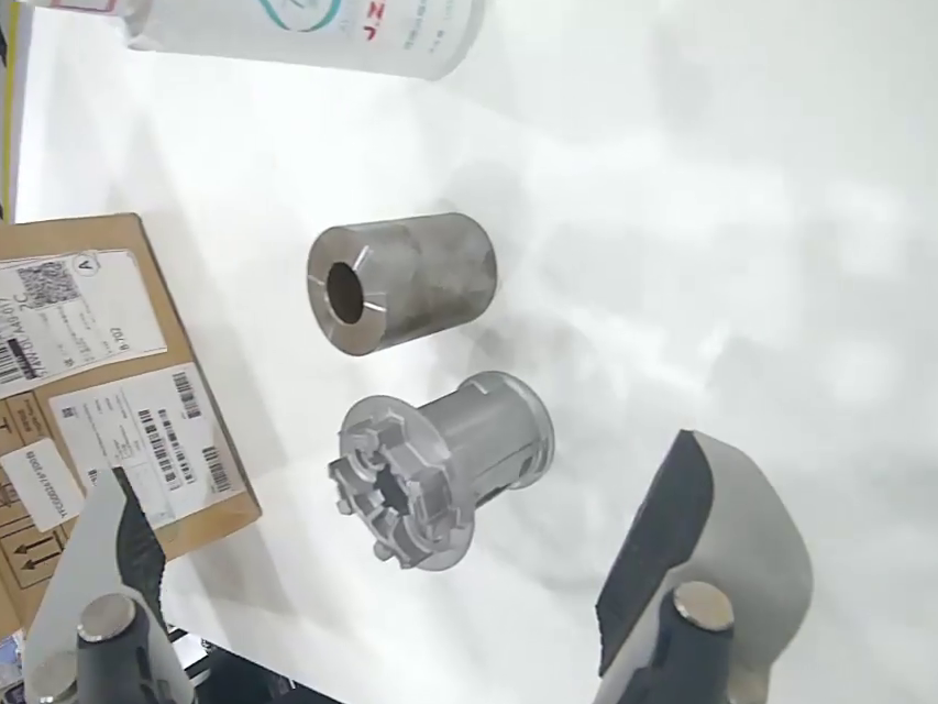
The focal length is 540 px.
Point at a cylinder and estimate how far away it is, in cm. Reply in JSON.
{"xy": [384, 284], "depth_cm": 14.5}
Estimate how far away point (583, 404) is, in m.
0.167
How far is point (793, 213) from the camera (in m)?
0.111
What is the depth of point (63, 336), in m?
0.302
